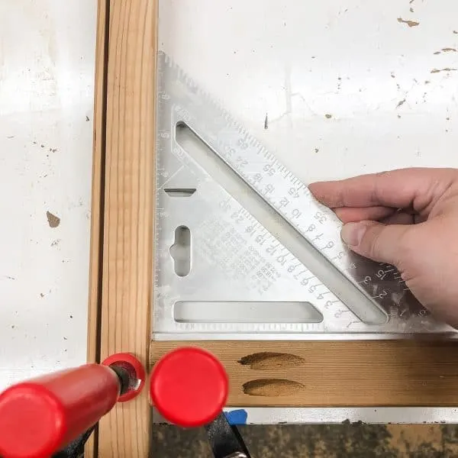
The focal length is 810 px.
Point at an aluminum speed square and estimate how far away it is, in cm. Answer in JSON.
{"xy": [256, 240], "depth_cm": 52.0}
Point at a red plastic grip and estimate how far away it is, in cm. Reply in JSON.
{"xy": [188, 387], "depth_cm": 38.6}
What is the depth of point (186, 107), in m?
0.536
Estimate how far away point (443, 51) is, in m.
0.554
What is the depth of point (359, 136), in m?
0.545
